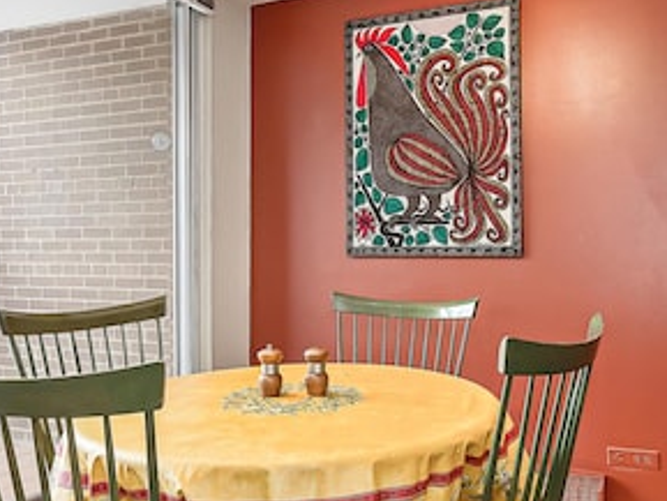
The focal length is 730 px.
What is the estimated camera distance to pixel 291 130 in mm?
3779

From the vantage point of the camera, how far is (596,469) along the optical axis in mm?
3027

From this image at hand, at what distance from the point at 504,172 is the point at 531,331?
71cm

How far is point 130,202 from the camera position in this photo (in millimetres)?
3493

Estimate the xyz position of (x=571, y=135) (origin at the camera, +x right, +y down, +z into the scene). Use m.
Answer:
(1.03, -0.49, 3.13)

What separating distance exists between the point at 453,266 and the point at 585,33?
1143 millimetres

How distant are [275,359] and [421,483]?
0.61 m

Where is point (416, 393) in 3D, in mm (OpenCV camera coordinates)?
(213, 364, 1824)

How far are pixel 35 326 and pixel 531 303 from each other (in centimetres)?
204

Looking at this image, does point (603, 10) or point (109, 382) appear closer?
point (109, 382)

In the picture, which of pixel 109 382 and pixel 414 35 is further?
pixel 414 35

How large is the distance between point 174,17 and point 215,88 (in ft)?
1.21

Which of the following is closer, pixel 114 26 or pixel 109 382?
pixel 109 382

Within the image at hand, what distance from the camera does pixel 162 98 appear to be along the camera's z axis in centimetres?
356

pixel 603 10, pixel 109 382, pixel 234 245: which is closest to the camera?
pixel 109 382

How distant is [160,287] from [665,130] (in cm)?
234

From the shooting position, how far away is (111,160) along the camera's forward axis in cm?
350

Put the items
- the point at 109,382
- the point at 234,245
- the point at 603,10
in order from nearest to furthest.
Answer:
1. the point at 109,382
2. the point at 603,10
3. the point at 234,245

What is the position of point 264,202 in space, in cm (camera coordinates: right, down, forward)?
(-35, -24, 385)

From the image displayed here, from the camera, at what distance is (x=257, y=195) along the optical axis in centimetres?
387

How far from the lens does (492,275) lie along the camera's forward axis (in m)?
3.26

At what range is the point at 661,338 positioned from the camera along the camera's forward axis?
2.93 metres

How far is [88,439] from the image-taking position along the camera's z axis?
1444 millimetres
